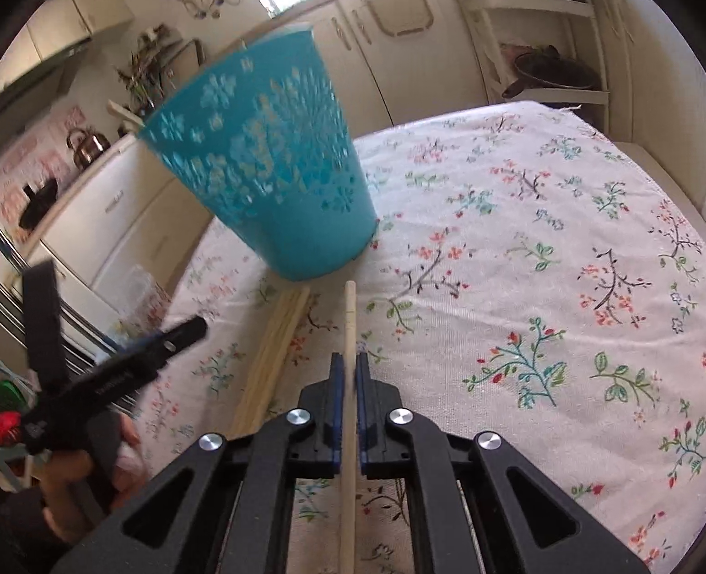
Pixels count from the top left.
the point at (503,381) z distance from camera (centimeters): 11.2
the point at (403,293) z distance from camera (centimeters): 16.7
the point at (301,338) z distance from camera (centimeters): 17.8
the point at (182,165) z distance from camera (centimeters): 12.6
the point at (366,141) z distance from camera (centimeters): 33.1
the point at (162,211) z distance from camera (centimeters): 114.0
